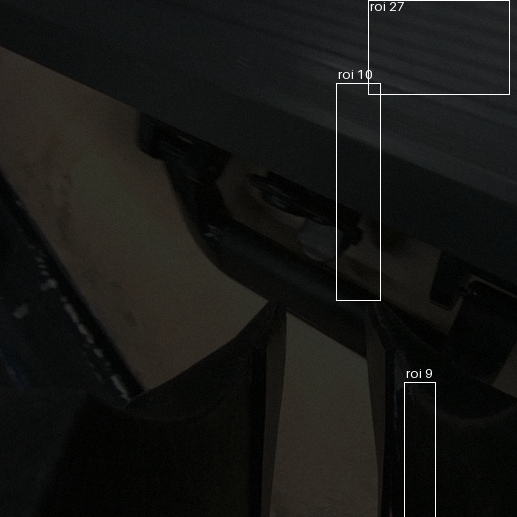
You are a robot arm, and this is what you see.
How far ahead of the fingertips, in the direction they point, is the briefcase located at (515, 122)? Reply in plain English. Close to 1.0 centimetres.
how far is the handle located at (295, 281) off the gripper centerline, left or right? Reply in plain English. 1.1 centimetres to the left or so.
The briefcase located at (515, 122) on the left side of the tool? no
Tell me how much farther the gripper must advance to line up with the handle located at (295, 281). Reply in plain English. Close to 2.0 centimetres.
